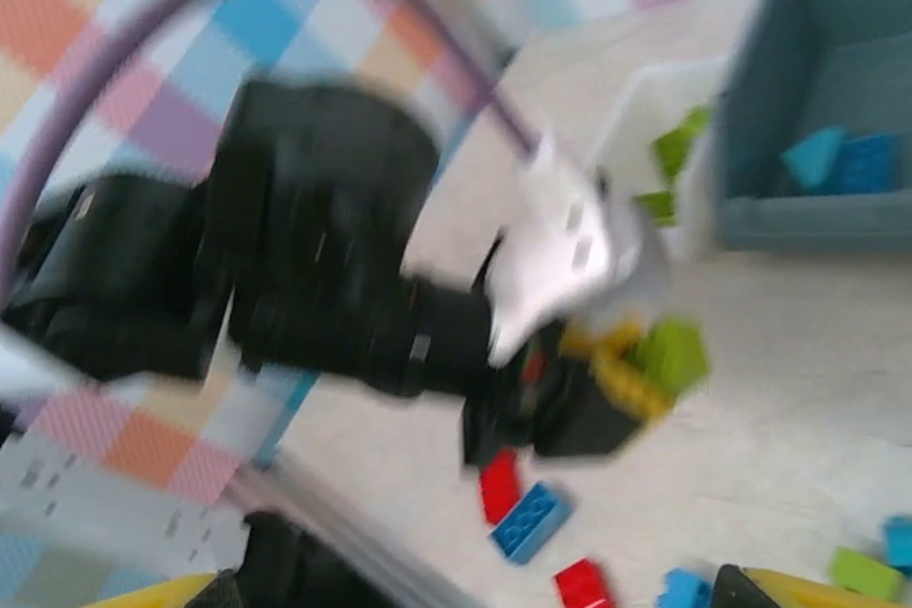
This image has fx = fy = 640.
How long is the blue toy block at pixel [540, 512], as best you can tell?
6.6 cm
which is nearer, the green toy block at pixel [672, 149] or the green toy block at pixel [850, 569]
the green toy block at pixel [850, 569]
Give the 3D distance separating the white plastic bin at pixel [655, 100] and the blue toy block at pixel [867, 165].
21.5 cm
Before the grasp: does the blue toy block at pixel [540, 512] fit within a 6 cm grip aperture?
yes
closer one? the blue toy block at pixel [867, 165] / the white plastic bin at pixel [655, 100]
the blue toy block
